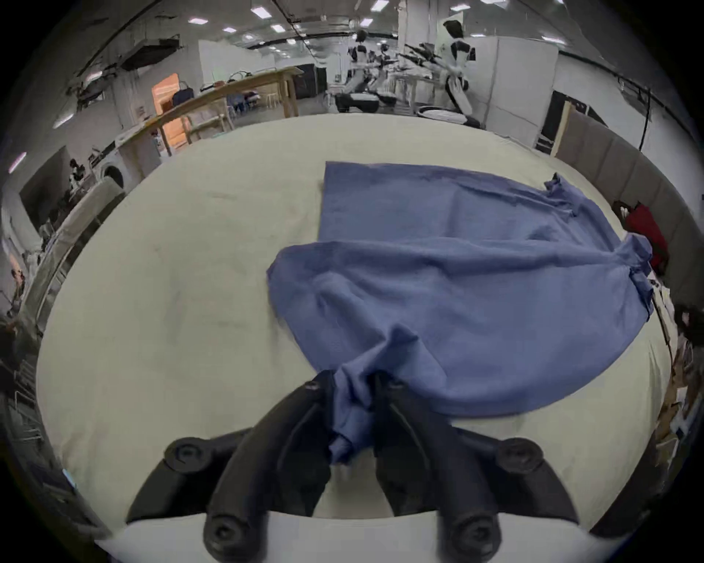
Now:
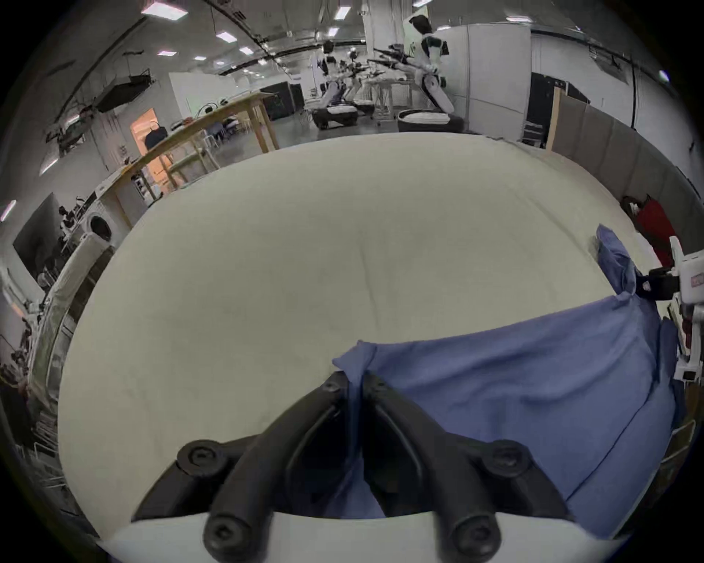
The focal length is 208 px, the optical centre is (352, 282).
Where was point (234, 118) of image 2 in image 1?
[256, 92]
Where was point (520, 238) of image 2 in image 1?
[524, 184]
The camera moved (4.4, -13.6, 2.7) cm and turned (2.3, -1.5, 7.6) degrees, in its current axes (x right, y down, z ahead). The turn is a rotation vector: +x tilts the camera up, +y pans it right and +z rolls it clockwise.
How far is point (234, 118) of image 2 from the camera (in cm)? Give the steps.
Same point in image 1: (256, 92)
Lens distortion: too large to triangulate
Depth by eye ≈ 430.8 cm
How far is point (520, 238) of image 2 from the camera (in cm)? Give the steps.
Same point in image 1: (524, 184)
Lens distortion: too large to triangulate
Depth by eye ≈ 22.6 cm
